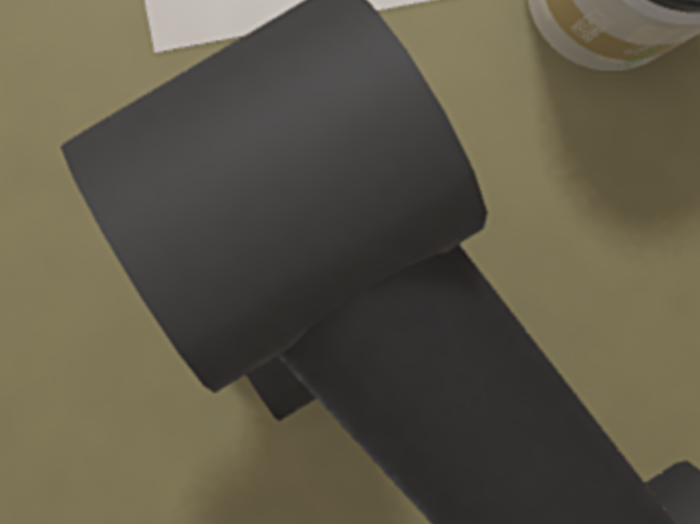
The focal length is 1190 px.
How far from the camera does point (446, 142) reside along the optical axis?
10.19 inches

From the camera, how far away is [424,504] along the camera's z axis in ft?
1.048

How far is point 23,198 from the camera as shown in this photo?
62.2 cm

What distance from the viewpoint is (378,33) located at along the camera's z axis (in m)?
0.259

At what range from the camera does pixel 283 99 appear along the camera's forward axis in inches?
10.09

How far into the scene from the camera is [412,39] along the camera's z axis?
63.7 cm
